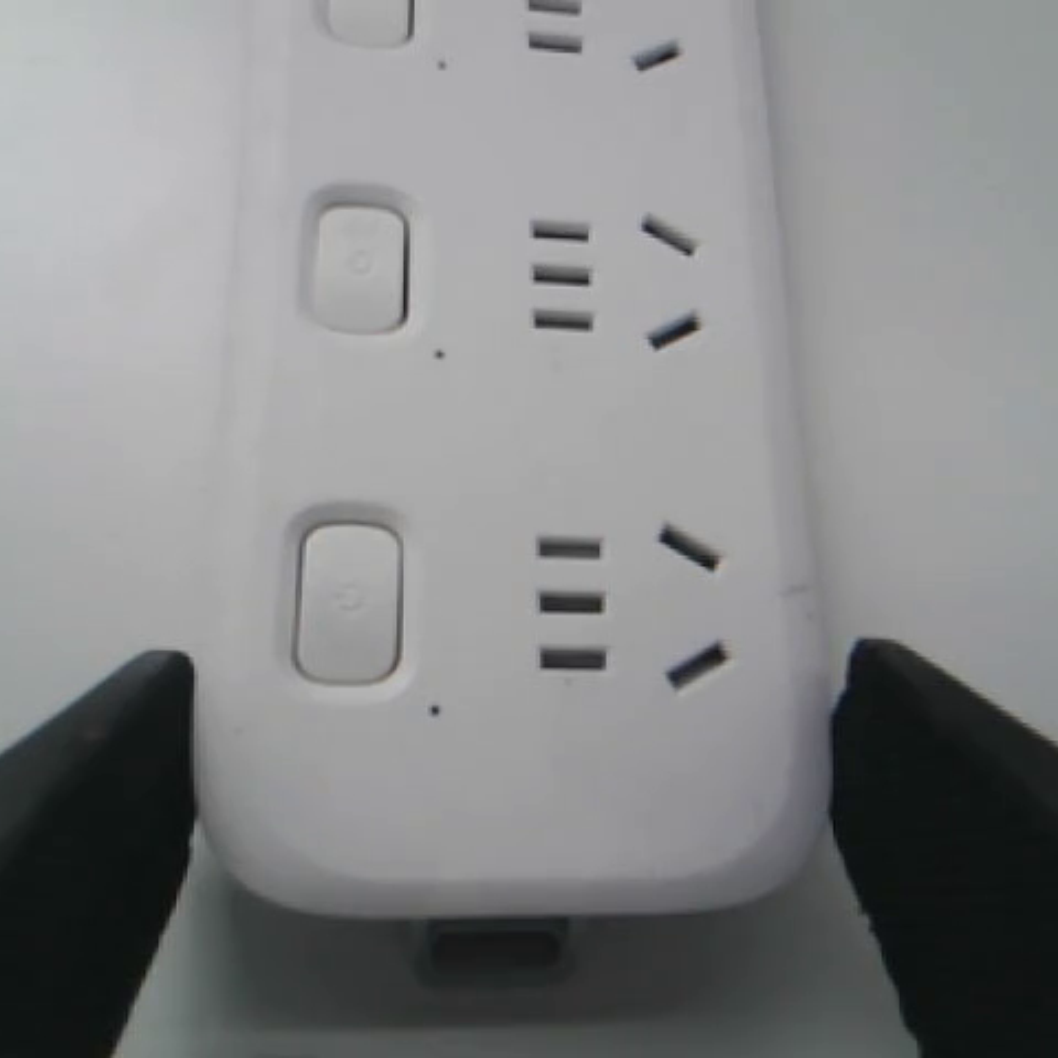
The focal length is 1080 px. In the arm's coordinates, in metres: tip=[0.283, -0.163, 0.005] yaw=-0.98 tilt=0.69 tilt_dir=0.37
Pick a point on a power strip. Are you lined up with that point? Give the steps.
Power strip: pixel (514, 666)
Spot straight below the gripper: (522, 768)
Gap right in the image: about -0.001 m
Gap up in the image: about 0.011 m
Image right, in the arm's axes = (cos(yaw), sin(yaw)) = (cos(-0.98), sin(-0.98)) = (0.557, -0.830)
Image up, in the arm's axes = (-sin(yaw), cos(yaw)) = (0.830, 0.557)
Move = gap right * image right + gap up * image up = -0.001 * (0.557, -0.830) + 0.011 * (0.830, 0.557) = (0.009, 0.007) m
New position = tip + move = (0.283, -0.163) + (0.009, 0.007) = (0.292, -0.156) m
Distance to move = sqrt(0.009^2 + 0.007^2) = 0.011 m
Lined up (within 0.02 m)? 0.011 < 0.02, so yes
